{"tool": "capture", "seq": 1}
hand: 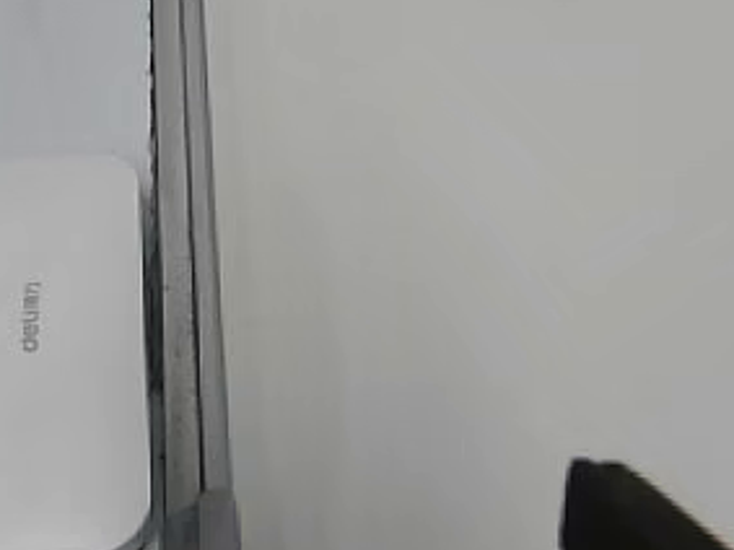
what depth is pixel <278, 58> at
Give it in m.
Around 0.458 metres.

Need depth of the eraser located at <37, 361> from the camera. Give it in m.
Around 0.342 metres.

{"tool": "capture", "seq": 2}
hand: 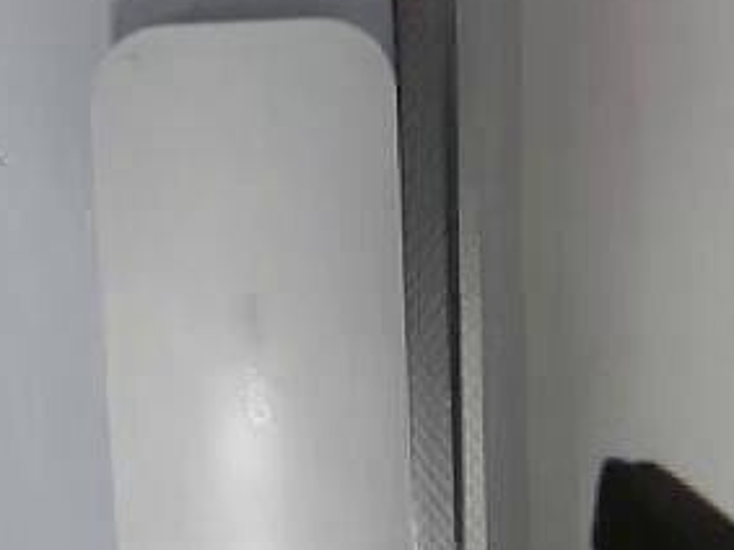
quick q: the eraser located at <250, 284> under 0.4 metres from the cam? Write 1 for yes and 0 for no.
1

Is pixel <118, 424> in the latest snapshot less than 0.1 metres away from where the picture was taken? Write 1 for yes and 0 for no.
0

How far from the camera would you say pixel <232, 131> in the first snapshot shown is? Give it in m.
Around 0.438 metres.

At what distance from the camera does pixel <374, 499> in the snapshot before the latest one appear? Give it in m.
Around 0.362 metres.

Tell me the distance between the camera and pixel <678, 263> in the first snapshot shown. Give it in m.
Around 0.417 metres.

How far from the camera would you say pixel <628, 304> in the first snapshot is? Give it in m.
Around 0.407 metres.

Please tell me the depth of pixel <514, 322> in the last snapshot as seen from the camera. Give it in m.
Around 0.304 metres.

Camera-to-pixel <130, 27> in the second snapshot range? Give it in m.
Around 0.285 metres.

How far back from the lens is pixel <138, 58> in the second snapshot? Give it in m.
Around 0.283 metres.

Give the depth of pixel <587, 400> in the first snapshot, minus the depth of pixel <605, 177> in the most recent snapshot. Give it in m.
0.084 metres.

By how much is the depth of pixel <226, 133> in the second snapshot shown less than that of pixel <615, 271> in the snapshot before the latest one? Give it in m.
0.126 metres.

